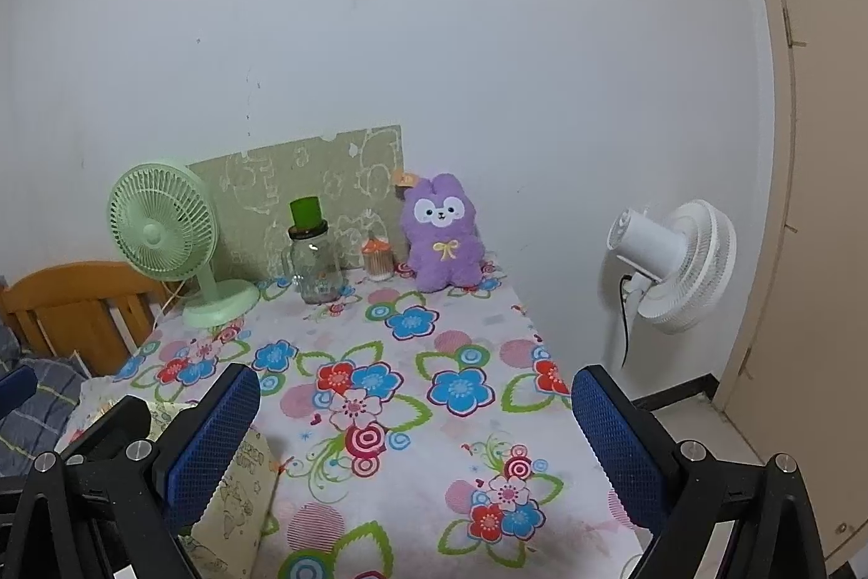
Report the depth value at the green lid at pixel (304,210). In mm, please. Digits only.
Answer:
631
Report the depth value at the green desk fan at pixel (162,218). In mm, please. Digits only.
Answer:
515
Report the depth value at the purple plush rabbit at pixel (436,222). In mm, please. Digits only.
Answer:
674
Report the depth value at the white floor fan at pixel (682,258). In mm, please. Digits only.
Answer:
618
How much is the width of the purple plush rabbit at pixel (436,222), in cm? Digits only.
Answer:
12.2
